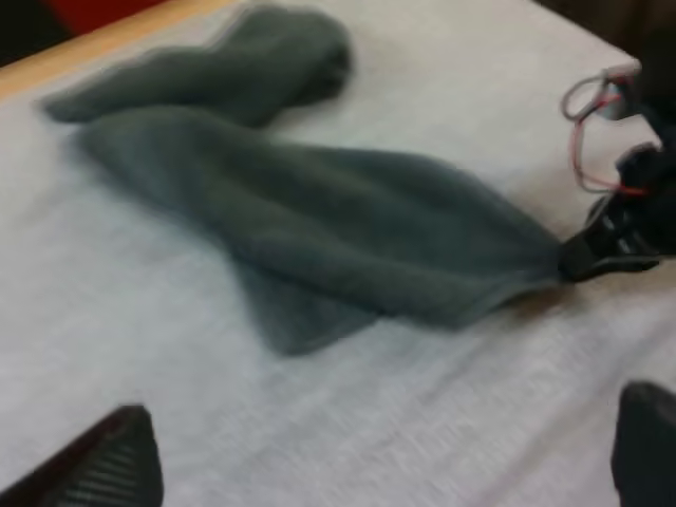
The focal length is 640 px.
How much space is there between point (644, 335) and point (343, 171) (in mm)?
244

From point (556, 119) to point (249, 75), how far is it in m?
0.262

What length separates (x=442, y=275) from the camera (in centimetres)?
45.1

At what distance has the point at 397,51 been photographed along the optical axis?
1.922ft

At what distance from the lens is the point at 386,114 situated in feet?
1.768

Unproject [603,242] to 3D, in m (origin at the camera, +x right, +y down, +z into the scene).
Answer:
(0.152, -0.014, 0.392)

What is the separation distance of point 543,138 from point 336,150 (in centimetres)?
17.7

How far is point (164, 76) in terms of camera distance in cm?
51.9

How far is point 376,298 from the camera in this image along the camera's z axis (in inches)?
17.24

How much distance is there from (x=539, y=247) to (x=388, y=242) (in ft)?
0.355

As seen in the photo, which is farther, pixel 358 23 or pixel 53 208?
pixel 358 23

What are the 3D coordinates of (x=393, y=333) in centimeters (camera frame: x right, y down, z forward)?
(2.8, 4.5, 42.7)

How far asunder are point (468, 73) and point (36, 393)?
1.409 feet

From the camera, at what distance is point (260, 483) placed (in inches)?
14.40

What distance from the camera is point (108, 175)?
1.563 feet

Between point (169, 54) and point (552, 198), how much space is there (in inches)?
12.85

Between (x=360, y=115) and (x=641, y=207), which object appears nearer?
(x=641, y=207)

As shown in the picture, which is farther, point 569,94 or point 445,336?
point 569,94

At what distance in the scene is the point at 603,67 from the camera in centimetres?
60.1

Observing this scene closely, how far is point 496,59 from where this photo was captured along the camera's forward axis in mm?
594

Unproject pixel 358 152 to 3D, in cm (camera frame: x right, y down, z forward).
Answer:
(0.5, -8.8, 50.4)
